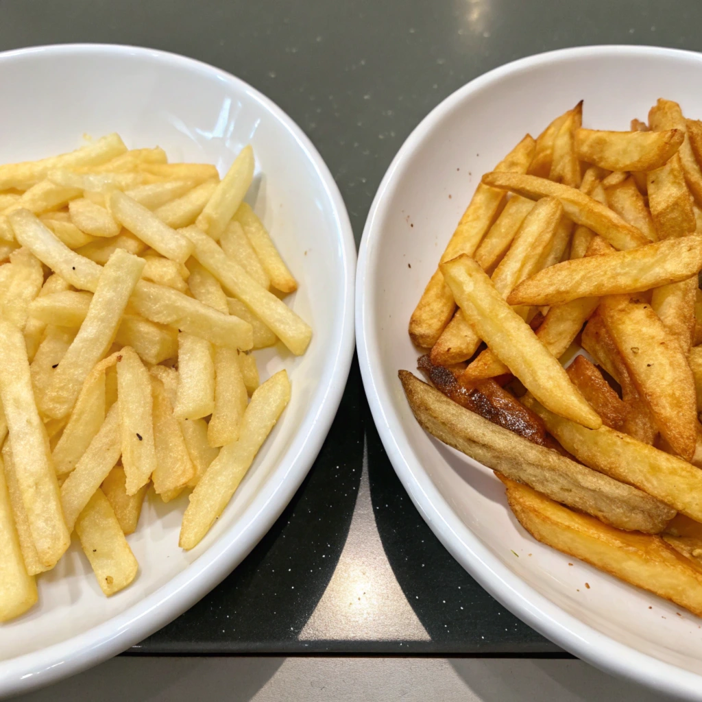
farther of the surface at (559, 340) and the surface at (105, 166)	the surface at (105, 166)
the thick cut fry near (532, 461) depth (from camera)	218 mm
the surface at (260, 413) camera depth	246 mm
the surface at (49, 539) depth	222 mm
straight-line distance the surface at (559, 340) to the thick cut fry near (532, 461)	46 mm
